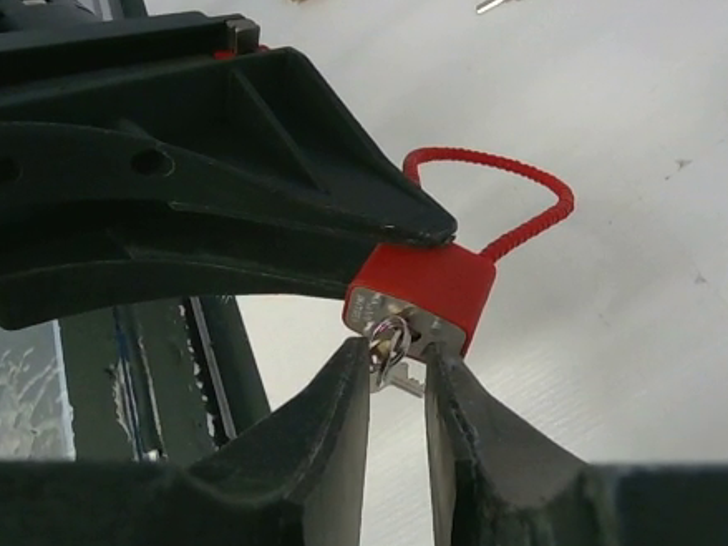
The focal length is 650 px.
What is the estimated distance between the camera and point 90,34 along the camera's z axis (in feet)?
0.573

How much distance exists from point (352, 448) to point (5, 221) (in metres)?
0.121

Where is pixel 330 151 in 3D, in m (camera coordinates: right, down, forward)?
(-0.010, -0.036, 0.192)

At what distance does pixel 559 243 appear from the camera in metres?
0.329

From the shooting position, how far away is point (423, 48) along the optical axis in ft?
1.404

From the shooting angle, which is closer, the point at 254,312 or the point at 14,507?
the point at 14,507

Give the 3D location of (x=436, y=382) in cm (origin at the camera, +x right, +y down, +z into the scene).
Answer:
(1.3, 2.0, 11.6)

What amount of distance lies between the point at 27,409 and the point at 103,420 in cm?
9.6

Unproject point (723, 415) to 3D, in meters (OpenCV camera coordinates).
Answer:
(0.151, 0.060, 0.262)

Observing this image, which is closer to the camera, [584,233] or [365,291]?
[365,291]

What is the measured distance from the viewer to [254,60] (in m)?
0.191

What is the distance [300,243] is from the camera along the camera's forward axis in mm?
190

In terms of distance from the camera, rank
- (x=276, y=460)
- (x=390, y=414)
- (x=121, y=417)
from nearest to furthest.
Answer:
1. (x=276, y=460)
2. (x=390, y=414)
3. (x=121, y=417)

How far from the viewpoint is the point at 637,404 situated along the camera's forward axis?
0.927 ft

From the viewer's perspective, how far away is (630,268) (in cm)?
30.4

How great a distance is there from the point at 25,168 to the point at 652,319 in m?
0.256

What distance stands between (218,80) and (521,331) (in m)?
0.202

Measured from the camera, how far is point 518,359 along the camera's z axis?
32.0 centimetres

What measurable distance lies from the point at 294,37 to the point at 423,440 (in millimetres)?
331

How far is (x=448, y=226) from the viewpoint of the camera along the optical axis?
0.572 ft

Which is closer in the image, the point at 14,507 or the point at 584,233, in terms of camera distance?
the point at 14,507

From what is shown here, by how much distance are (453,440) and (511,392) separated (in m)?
0.238

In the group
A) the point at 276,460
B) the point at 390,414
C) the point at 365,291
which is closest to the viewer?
the point at 276,460
